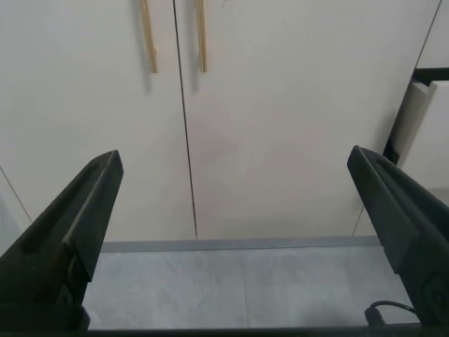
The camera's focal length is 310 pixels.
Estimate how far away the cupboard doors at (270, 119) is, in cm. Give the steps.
True size ≈ 40.1 cm
Edge pixels: (187, 119), (394, 119)
Size in pixels = 394 - 187 = 207 px
Depth = focal length * true size / size in pixels = 310 * 40.1 / 207 = 60.1 cm
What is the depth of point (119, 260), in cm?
87.2
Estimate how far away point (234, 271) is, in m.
0.845
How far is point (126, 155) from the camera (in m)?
0.632
